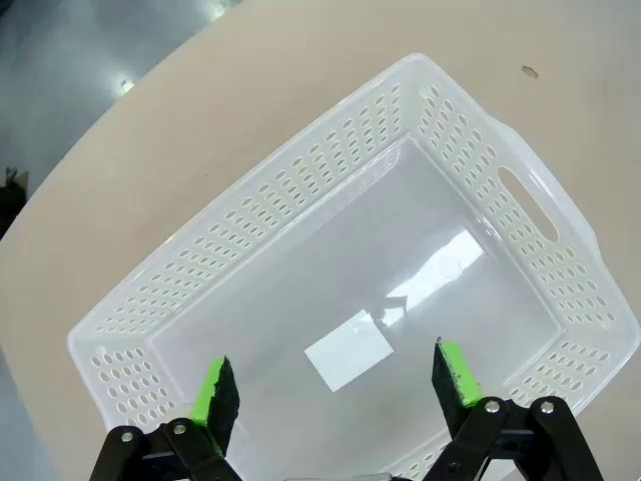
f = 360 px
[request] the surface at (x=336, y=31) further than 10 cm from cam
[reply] yes
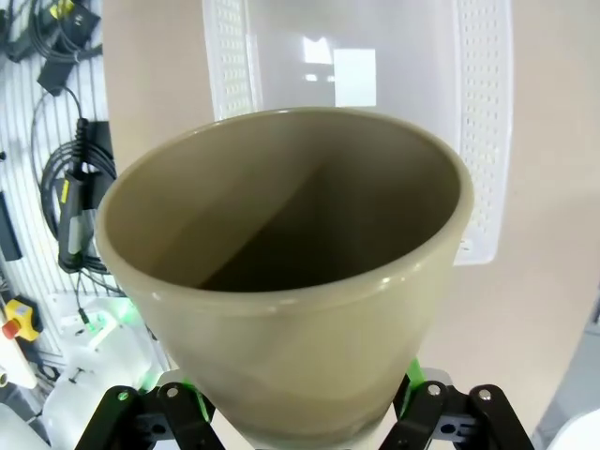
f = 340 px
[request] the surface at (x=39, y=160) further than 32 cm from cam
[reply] yes
